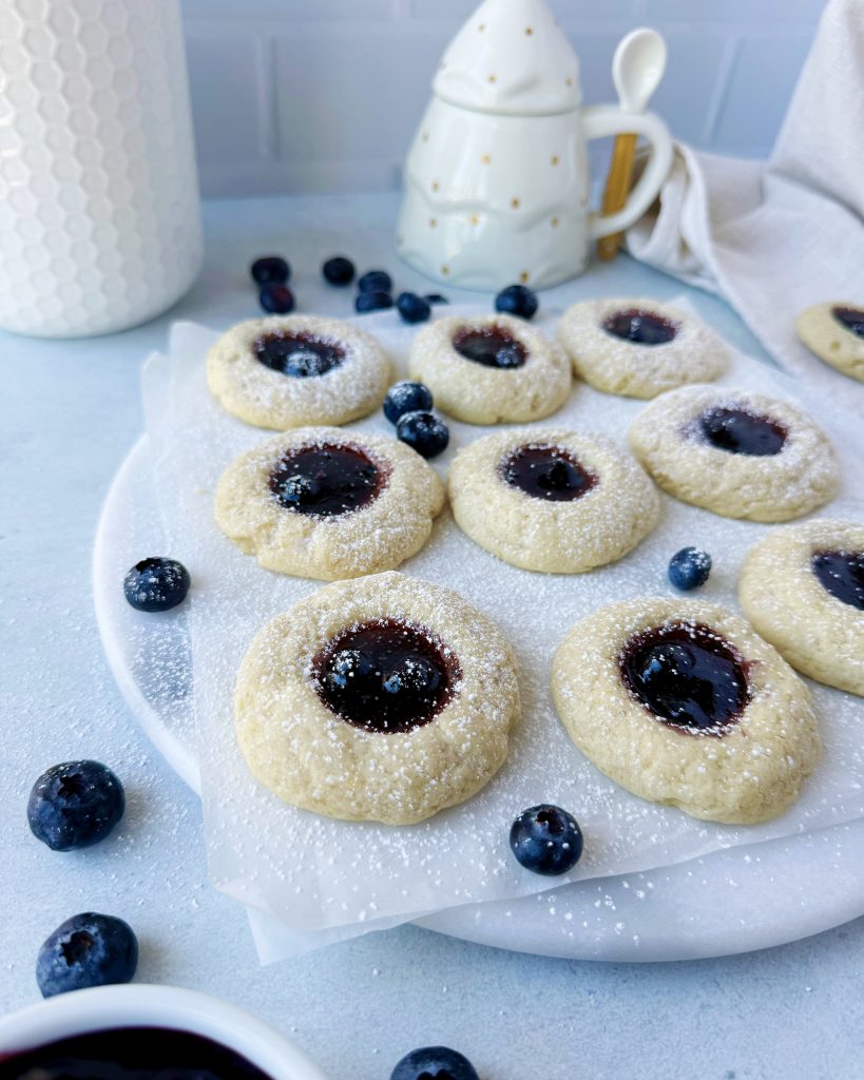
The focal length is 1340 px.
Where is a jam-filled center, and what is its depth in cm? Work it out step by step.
Pixel: (385, 676)
Edge pixels: (313, 674), (458, 677)
Size in pixels = sqrt((458 - 313)^2 + (677 - 674)^2) = 145 px
Real size ≈ 2.8 cm
Distance = focal length * real size / size in pixels = 1340 * 2.8 / 145 = 25.9 cm
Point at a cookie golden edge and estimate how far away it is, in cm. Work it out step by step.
Pixel: (356, 753)
Edge pixels: (234, 718), (519, 699)
Size in pixels = sqrt((519 - 234)^2 + (718 - 699)^2) = 286 px
Real size ≈ 5.4 cm
Distance = focal length * real size / size in pixels = 1340 * 5.4 / 286 = 25.3 cm
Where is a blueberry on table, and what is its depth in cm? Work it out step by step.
Pixel: (87, 955)
Edge pixels: (36, 974), (135, 937)
Size in pixels = sqrt((135 - 36)^2 + (974 - 937)^2) = 106 px
Real size ≈ 1.8 cm
Distance = focal length * real size / size in pixels = 1340 * 1.8 / 106 = 22.8 cm
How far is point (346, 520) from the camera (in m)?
0.303
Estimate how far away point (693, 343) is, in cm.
37.5
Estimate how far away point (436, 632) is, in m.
0.273
